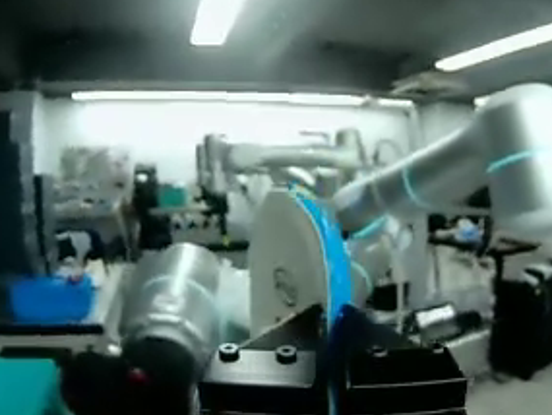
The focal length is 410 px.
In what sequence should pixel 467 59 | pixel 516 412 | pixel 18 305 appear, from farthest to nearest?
pixel 467 59 > pixel 516 412 > pixel 18 305

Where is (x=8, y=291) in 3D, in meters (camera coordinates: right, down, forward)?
(-1.048, 0.350, 1.327)

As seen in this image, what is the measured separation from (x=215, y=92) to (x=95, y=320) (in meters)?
3.726

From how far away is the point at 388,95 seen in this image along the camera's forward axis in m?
4.838

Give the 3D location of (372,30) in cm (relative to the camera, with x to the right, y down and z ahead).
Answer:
(94.6, -177.1, 374.6)

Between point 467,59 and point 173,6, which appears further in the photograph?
point 467,59

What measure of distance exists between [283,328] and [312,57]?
4.868m

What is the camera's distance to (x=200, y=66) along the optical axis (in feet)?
14.435

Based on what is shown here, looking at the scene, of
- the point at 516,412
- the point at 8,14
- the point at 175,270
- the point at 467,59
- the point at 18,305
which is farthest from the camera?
the point at 467,59

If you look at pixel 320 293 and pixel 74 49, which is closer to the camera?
pixel 320 293

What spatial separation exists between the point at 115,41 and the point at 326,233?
465.5cm

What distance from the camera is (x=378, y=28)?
3.702m

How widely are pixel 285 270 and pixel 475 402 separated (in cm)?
210.1

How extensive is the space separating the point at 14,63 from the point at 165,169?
2.336m

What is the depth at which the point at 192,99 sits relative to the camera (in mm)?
4740

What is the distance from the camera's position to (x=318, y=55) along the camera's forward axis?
463.1 centimetres

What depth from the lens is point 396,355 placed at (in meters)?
0.088

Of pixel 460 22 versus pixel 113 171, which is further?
pixel 113 171

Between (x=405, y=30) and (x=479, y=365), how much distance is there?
322.4 cm

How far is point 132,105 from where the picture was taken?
455.3 centimetres

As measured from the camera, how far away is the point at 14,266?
5.150 feet

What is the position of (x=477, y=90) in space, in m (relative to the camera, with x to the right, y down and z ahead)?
(2.462, -1.419, 4.450)

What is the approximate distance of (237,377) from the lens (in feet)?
0.265
